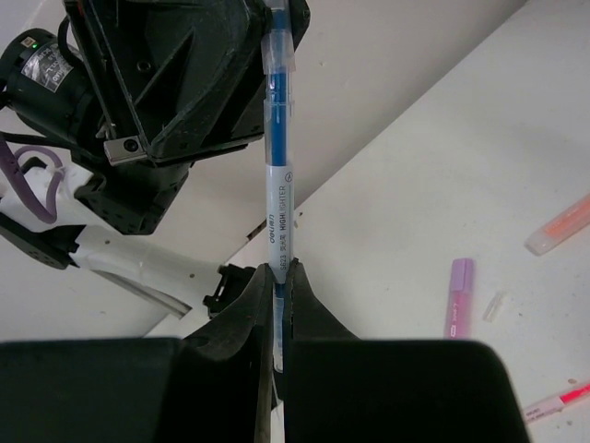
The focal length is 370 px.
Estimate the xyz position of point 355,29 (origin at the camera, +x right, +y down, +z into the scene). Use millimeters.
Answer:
(107, -355, 659)

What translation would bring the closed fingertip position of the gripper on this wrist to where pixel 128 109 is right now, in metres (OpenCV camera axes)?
(-0.074, -0.073, 0.021)

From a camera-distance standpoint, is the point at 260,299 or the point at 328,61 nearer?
the point at 260,299

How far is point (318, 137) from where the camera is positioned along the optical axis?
0.753 meters

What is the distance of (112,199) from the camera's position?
284 mm

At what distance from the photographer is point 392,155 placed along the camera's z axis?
2.148ft

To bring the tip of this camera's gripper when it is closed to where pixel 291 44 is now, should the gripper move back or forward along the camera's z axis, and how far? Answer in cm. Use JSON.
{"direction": "back", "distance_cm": 4.2}

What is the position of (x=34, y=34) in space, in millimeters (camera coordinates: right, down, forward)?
(-162, -117, 223)

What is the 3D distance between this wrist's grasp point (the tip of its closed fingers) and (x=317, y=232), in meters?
0.527

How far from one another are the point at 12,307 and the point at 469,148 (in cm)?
100.0

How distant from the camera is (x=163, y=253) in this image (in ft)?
1.583

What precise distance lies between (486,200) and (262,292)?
43.5 cm

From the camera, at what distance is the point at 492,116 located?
1.771 ft

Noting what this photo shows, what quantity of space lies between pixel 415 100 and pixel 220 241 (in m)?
0.522

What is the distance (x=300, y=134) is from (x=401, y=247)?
346 millimetres

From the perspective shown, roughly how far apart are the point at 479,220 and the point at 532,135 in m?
0.139

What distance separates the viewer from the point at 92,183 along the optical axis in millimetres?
313

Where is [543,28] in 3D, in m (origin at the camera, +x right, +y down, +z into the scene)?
(0.396, -0.314, 0.579)

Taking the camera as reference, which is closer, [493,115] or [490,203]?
[490,203]

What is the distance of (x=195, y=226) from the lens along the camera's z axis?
0.807m

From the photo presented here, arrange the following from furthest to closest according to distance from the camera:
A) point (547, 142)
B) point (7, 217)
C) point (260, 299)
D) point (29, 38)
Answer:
point (547, 142) > point (7, 217) > point (29, 38) > point (260, 299)

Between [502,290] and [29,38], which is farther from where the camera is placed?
[502,290]

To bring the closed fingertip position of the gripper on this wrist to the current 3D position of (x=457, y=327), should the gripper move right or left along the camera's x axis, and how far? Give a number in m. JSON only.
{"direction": "right", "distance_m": 0.174}

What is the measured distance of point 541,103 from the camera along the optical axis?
0.491 m

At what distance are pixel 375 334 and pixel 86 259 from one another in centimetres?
38.2

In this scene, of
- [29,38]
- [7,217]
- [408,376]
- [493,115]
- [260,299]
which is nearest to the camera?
[408,376]

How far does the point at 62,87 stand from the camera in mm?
222
